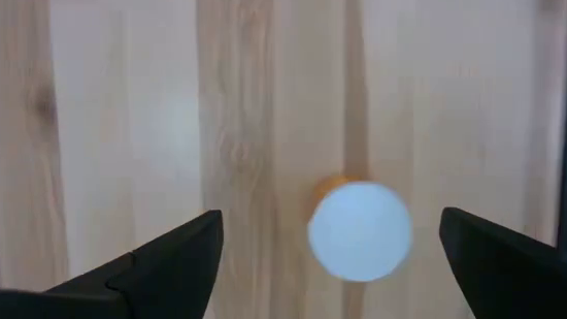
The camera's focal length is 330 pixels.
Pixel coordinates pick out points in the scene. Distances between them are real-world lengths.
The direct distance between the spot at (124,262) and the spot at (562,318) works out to 9 cm.
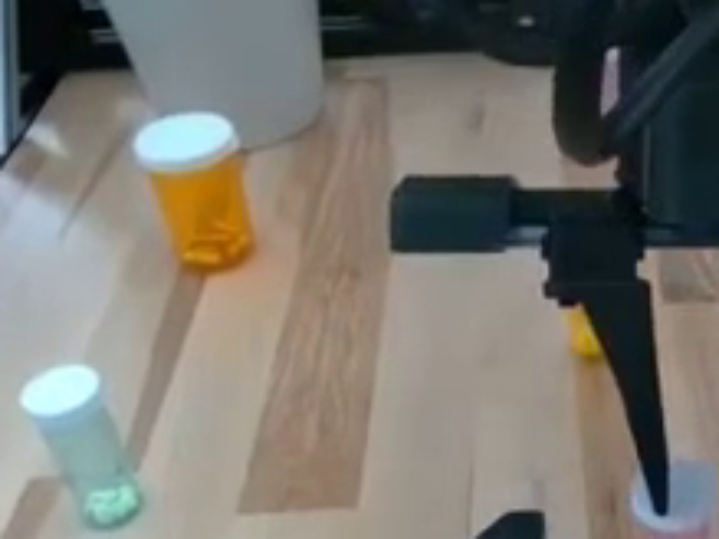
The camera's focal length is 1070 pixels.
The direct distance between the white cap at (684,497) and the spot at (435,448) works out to 14 cm.
